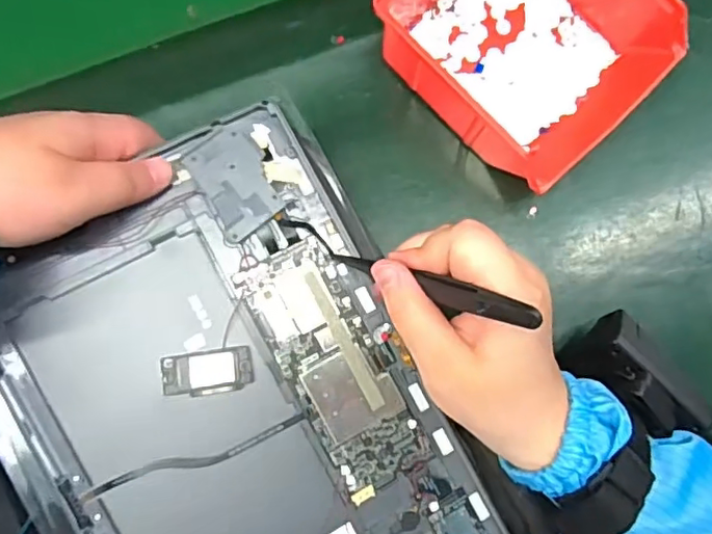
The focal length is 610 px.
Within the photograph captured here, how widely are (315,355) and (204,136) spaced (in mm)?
118

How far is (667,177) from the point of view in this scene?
356 millimetres

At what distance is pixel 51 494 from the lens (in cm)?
27.5

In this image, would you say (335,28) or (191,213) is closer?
(191,213)

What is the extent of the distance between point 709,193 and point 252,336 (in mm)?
280

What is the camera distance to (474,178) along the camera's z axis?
362 mm

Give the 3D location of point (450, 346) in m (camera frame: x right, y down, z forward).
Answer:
(0.040, 0.033, 0.254)

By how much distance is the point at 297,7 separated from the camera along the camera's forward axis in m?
0.38

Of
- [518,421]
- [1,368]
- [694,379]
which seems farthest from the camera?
[694,379]

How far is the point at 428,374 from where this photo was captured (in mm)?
261

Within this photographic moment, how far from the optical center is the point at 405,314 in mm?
258

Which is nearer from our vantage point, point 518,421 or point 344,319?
point 518,421

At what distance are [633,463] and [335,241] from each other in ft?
0.56

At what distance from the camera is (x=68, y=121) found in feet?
0.85

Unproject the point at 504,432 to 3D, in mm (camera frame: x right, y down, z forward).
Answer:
(64, 71, 257)

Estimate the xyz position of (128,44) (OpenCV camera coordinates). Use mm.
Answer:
(-145, -143, 400)

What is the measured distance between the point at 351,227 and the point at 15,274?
0.506ft

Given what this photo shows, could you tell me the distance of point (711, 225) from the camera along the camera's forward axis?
0.35 metres

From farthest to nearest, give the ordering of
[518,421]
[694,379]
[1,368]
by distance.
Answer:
[694,379], [1,368], [518,421]

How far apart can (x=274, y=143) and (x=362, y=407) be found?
137 millimetres

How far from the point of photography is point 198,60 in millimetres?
379

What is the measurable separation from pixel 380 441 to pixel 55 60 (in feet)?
1.04
